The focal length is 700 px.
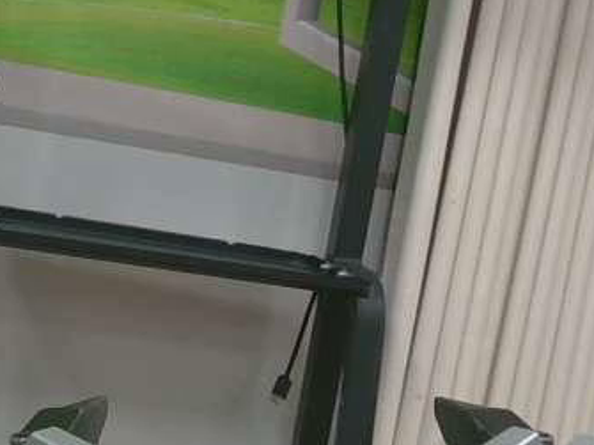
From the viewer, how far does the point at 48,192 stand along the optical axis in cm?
94.9

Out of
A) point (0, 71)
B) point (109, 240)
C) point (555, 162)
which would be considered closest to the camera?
point (109, 240)

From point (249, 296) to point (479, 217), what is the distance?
34.6cm

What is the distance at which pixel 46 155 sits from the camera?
37.11 inches

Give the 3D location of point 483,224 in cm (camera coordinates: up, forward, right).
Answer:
(-0.4, 96.5, 24.9)

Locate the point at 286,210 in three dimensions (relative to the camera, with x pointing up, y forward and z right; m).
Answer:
(0.018, 1.044, -0.018)

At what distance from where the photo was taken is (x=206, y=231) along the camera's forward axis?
1015mm

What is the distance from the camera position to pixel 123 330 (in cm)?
99.1

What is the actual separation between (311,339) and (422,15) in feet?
1.635

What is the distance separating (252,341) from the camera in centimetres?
104.7

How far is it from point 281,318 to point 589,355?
1.469 ft

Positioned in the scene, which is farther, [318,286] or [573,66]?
[573,66]

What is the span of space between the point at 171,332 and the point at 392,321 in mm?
321

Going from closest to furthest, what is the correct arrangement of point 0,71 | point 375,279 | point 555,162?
point 375,279, point 0,71, point 555,162

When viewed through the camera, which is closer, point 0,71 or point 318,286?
point 318,286

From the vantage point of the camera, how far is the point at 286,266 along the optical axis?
83.2 cm

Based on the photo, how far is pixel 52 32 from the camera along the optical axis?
0.929 m

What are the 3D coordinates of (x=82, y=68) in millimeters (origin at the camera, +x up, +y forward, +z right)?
(212, 944, -296)

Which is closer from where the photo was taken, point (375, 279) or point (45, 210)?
point (375, 279)

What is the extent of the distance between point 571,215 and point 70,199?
27.61 inches

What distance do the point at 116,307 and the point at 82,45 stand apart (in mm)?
371

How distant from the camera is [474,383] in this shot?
98.2 centimetres

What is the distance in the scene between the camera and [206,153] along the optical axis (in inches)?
39.45
